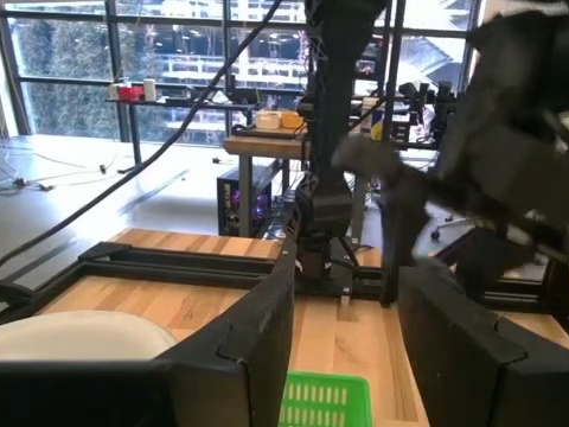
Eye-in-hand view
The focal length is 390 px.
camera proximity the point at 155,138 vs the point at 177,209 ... The point at 177,209
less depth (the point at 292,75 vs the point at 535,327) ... The point at 535,327
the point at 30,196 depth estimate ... 3.64 meters
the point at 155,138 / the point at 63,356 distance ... 4.79 meters
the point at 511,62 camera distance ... 0.22 meters
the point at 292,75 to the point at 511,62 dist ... 4.06 meters
